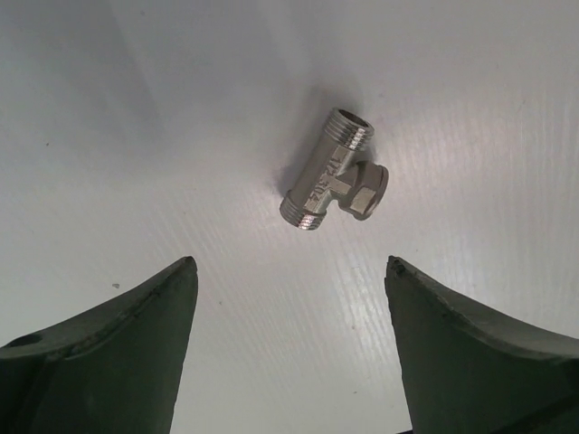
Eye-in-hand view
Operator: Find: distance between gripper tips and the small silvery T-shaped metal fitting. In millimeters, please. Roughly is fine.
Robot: 42mm.
